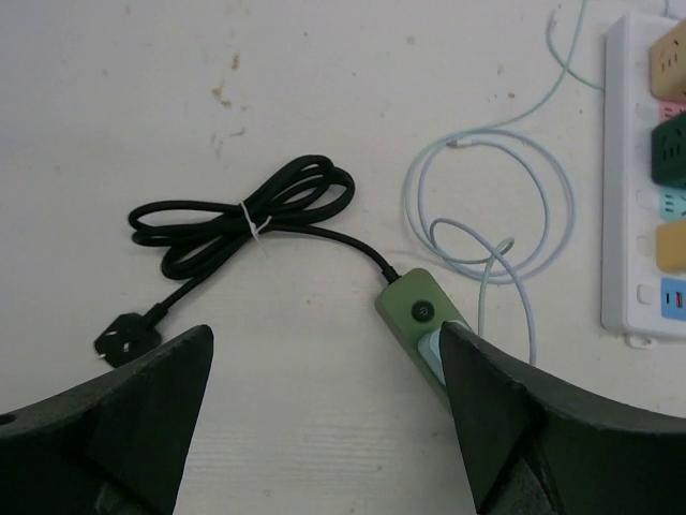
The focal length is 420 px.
[request] Which horizontal direction does the green power strip near (x=413, y=305) take toward the yellow plug near (x=670, y=235) in this image, right or left?
[reply] right
[request] Where is the white power strip near (x=639, y=295) relative to the green power strip near (x=413, y=305) in the image, left or right?
[reply] right
[request] If the gripper travels 0.2 m the way it's pointing, do its fingertips stop short of the point level with the white power strip near (x=639, y=295)?
[reply] No.
[request] Does forward motion of 0.25 m put the gripper's fingertips on the near side of the point level with the green power strip near (x=413, y=305)?
[reply] No.
